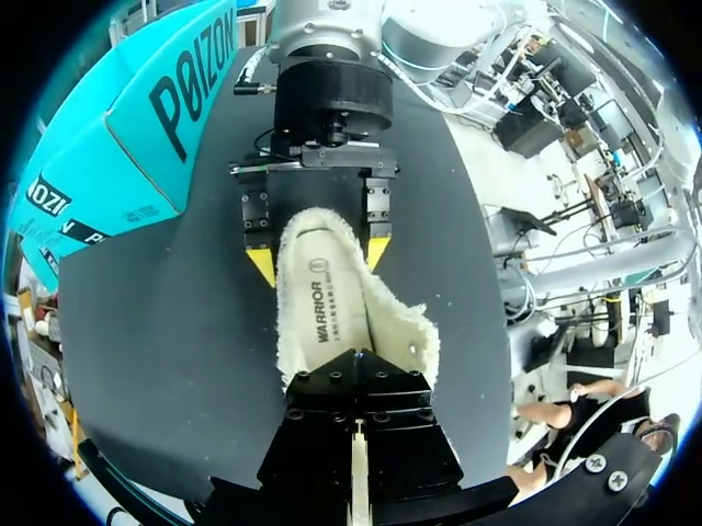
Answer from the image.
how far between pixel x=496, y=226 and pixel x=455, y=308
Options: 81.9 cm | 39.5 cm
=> 81.9 cm
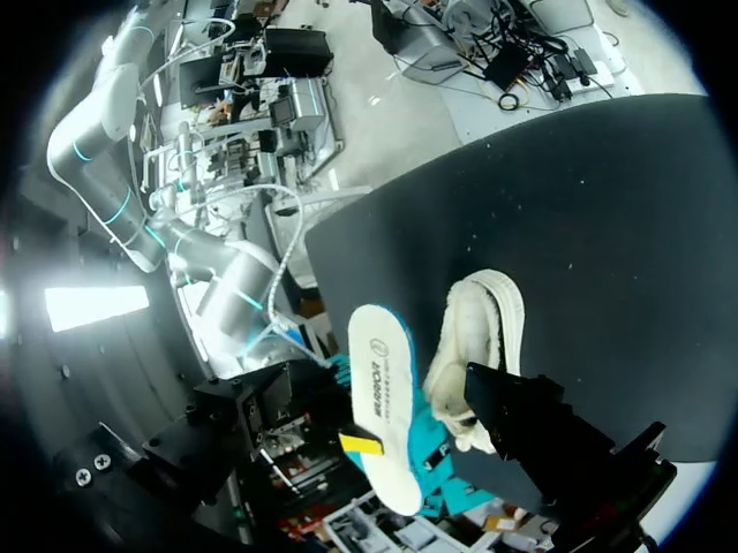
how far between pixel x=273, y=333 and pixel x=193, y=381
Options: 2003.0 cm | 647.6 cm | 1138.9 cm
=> 647.6 cm
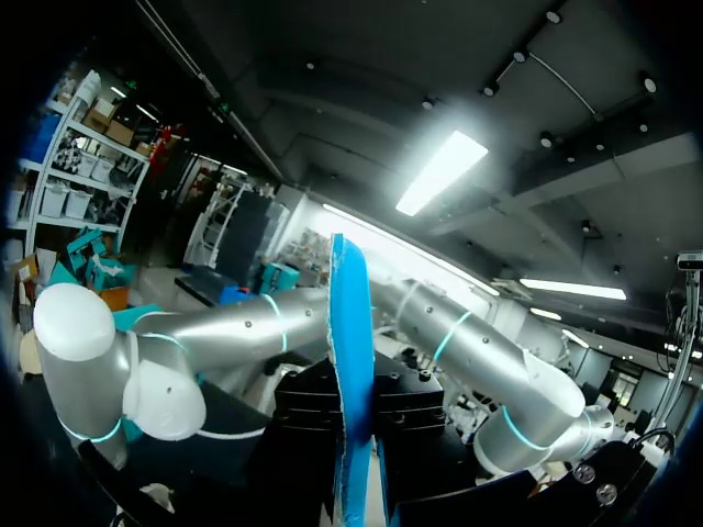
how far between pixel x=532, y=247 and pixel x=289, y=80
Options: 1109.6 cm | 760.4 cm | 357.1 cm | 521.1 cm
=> 521.1 cm
